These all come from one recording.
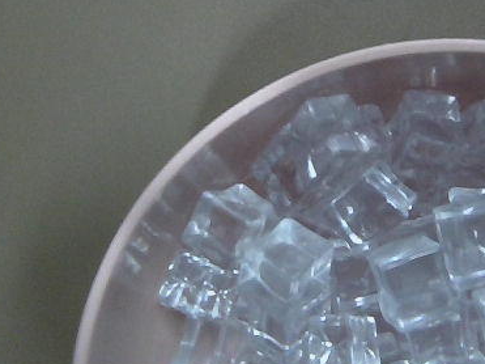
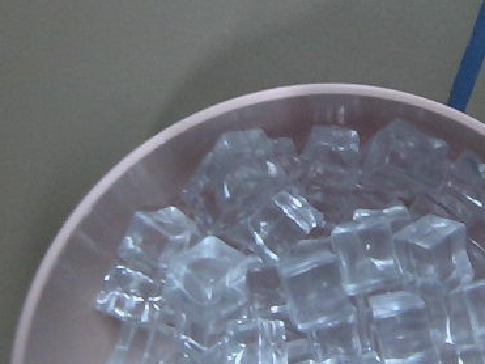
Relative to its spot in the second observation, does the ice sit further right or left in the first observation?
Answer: Left
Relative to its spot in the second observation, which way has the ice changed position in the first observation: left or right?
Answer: Left
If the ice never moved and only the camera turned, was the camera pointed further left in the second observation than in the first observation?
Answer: Yes
